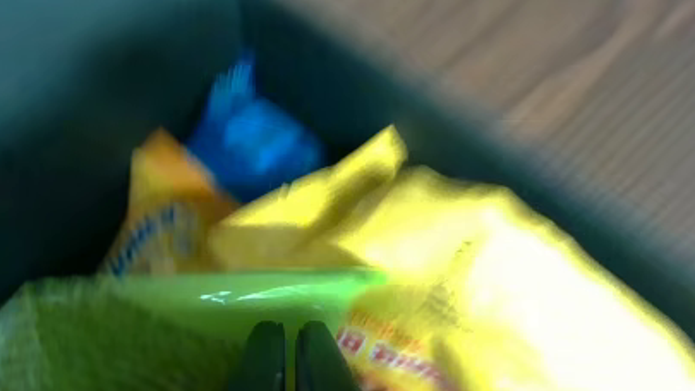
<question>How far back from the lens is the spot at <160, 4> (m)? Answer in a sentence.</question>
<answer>The z-distance from the camera to the spot at <160, 4> is 0.136 m.</answer>
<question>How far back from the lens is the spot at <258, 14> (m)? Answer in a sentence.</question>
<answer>The z-distance from the camera to the spot at <258, 14> is 0.151 m.</answer>
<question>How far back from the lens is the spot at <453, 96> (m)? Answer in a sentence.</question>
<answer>The z-distance from the camera to the spot at <453, 96> is 0.227 m.</answer>
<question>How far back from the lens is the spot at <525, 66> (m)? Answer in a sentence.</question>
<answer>The z-distance from the camera to the spot at <525, 66> is 0.236 m.</answer>
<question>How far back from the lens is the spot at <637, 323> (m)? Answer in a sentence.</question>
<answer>The z-distance from the camera to the spot at <637, 323> is 0.123 m.</answer>
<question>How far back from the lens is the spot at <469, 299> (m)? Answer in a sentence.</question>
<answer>The z-distance from the camera to the spot at <469, 299> is 0.115 m.</answer>
